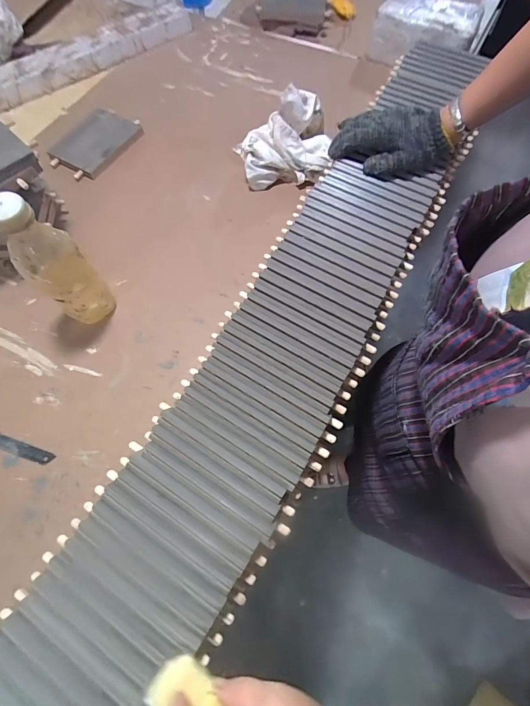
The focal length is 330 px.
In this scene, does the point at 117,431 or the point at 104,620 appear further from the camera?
the point at 117,431

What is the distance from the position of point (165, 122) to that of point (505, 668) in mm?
1808

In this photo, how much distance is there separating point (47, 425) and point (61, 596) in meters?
0.23

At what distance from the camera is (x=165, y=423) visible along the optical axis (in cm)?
35.7

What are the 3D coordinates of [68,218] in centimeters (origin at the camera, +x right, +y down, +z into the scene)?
(-36.4, -25.0, 61.6)

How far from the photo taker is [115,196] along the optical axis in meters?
0.68

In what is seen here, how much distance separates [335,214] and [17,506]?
1.867 feet

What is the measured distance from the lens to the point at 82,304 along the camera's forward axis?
468 millimetres

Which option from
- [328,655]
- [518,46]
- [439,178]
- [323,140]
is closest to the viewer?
[518,46]

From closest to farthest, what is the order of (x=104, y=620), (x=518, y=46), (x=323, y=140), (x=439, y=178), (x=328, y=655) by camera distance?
1. (x=104, y=620)
2. (x=518, y=46)
3. (x=439, y=178)
4. (x=323, y=140)
5. (x=328, y=655)

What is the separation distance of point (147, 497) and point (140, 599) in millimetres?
85

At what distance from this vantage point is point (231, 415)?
363 millimetres

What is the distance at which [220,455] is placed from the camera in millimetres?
345

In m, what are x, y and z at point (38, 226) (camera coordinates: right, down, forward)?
(-0.252, -0.140, 0.369)

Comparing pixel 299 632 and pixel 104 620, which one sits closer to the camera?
pixel 104 620

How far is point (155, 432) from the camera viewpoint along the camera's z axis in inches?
13.90

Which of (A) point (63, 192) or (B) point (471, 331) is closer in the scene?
(B) point (471, 331)

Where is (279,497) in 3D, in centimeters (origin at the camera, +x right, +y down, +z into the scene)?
(1.4, 14.2, 32.8)

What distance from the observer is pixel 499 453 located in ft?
0.76

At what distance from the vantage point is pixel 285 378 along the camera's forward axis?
378mm

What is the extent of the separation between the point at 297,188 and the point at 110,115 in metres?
0.45

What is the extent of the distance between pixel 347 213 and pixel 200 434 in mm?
358

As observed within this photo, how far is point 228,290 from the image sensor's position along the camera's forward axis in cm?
55.1
